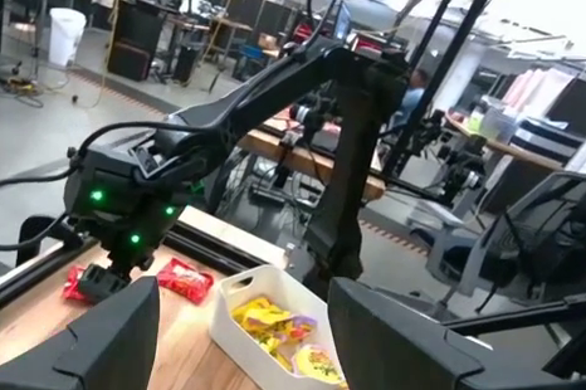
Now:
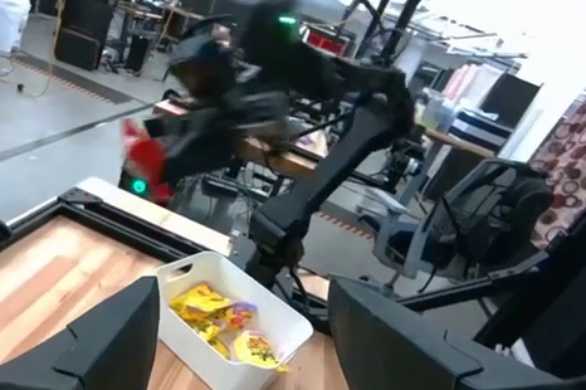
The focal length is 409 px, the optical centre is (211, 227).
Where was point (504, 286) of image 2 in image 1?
[581, 311]
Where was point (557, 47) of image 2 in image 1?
out of view
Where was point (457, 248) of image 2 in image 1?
[520, 266]
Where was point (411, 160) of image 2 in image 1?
[471, 173]
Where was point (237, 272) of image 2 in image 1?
[295, 285]
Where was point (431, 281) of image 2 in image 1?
[491, 299]
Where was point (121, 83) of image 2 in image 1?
[168, 94]
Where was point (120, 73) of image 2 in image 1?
[167, 84]
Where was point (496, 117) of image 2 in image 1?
[564, 126]
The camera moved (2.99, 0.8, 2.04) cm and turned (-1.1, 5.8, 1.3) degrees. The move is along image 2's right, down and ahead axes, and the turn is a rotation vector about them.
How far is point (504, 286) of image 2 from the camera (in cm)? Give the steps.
Match in image 1: (581, 311)
Lens distortion: small
With the camera's turn undone = (581, 311) rotated by (1.1, -5.8, -1.3) degrees = (512, 289)
Shift in x = 512 - 504 = 8 px, too small to triangulate
Depth by eye ~ 57.5 cm
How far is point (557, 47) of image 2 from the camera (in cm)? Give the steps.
Match in image 1: out of view, so can't triangulate
Depth by eye ~ 381.6 cm
